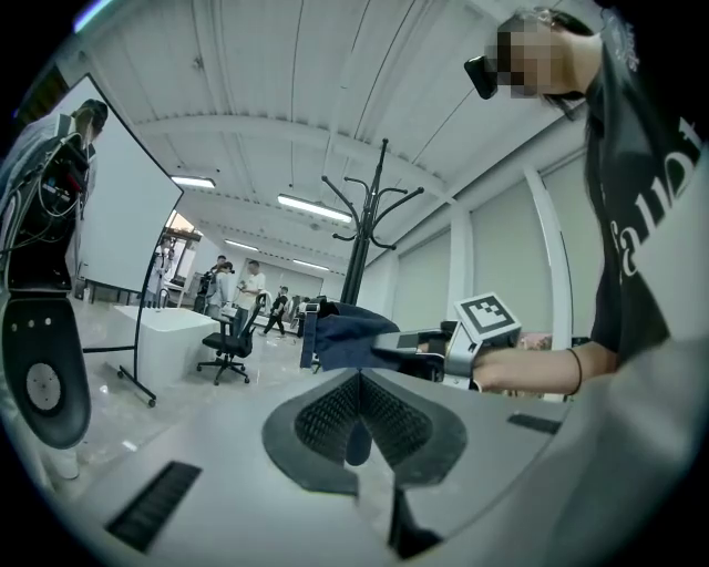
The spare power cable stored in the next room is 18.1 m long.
**Question:** Of the point at (431,171) and the point at (402,185), which sits deeper in the scene?
**Answer:** point at (402,185)

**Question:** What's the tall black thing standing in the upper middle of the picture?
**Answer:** A coat rack

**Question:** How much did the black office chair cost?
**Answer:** I can't tell the chair's price from this photo.

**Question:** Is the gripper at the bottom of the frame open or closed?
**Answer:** The two jaws look closed, meeting at their tips.

**Question:** i need the depth for the point at (384,311)
Use m. Just the number.
**Answer:** 3.22

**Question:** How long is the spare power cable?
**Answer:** The spare power cable is 18.1 m long.

**Question:** nearer the camera? the spot at (346,332) or the point at (340,255)
**Answer:** spot at (346,332)

**Question:** I need the actual distance from the spot at (346,332) to the point at (340,255), not the on-screen one. Use m. Just the number.
**Answer:** 4.79

